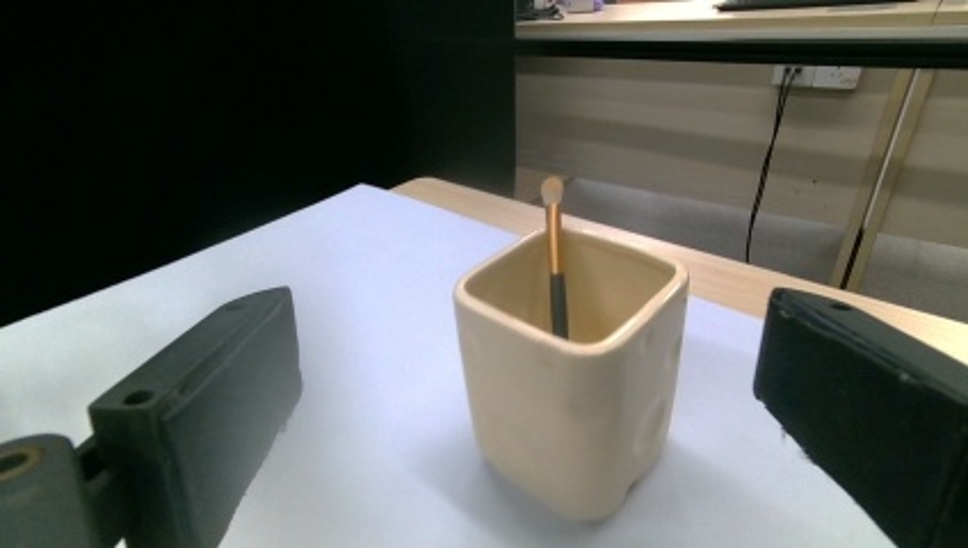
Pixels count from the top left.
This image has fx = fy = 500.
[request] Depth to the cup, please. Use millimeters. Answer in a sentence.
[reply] The picture puts the cup at a depth of 185 millimeters.
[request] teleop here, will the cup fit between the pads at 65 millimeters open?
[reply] no
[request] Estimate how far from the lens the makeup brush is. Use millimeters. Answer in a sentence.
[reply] Looking through the camera, the makeup brush is about 249 millimeters away.
